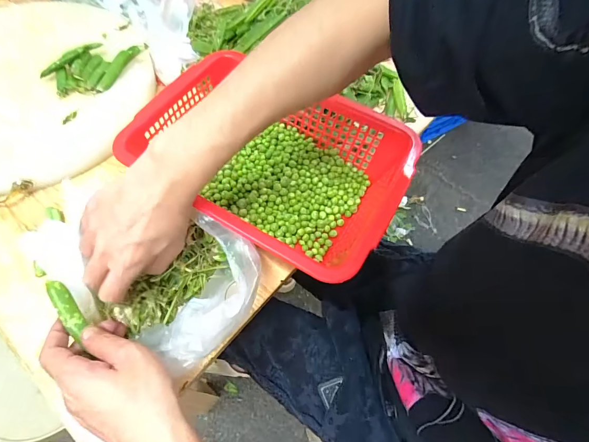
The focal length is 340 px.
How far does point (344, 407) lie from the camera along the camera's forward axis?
1.490 feet

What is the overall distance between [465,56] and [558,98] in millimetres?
83

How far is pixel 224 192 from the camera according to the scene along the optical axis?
1.329ft

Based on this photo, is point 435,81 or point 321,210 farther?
point 321,210

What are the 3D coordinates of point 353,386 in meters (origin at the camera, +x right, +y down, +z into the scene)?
(0.078, 0.226, 0.469)

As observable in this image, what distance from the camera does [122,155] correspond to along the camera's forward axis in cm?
34.5

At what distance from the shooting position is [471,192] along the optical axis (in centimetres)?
141.3

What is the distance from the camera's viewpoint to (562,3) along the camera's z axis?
0.214 meters

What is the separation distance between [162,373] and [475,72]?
334 millimetres

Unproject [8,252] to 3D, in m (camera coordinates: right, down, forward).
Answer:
(-0.333, 0.037, 0.358)

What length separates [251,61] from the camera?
27.9 centimetres

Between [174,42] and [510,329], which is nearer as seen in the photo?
[510,329]

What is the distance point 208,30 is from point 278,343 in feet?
1.820

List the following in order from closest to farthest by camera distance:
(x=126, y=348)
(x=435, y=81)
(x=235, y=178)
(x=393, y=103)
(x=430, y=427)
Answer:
(x=126, y=348) → (x=435, y=81) → (x=430, y=427) → (x=235, y=178) → (x=393, y=103)

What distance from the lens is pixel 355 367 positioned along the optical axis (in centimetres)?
47.9

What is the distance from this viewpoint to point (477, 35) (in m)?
0.248

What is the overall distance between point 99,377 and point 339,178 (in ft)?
1.111

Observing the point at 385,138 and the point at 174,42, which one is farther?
the point at 174,42

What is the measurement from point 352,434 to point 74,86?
598 mm

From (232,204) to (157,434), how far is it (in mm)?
250

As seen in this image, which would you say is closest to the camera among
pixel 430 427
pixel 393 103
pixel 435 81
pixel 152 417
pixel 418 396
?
pixel 152 417

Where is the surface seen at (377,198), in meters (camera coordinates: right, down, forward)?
(0.092, -0.026, 0.390)

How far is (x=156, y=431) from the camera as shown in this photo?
0.229m
